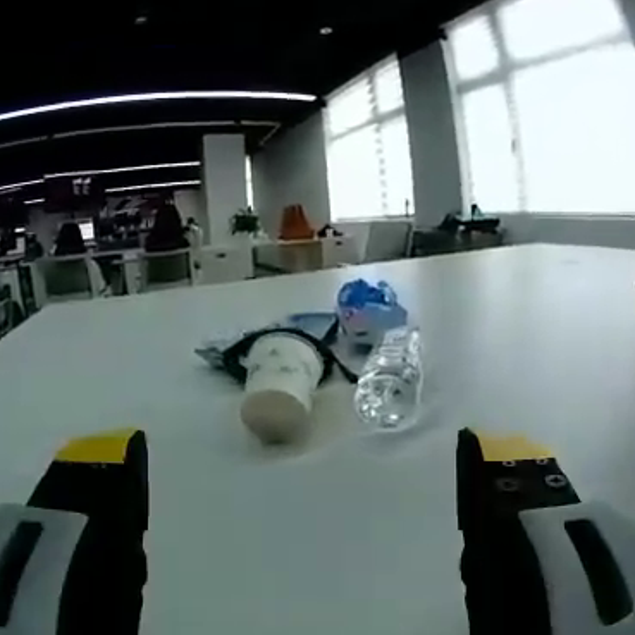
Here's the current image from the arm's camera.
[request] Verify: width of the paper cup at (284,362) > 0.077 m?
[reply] No
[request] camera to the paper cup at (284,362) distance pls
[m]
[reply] 0.306 m
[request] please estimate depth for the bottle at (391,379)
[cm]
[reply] 27.5 cm
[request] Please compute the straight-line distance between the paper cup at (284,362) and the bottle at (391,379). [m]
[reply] 0.092 m
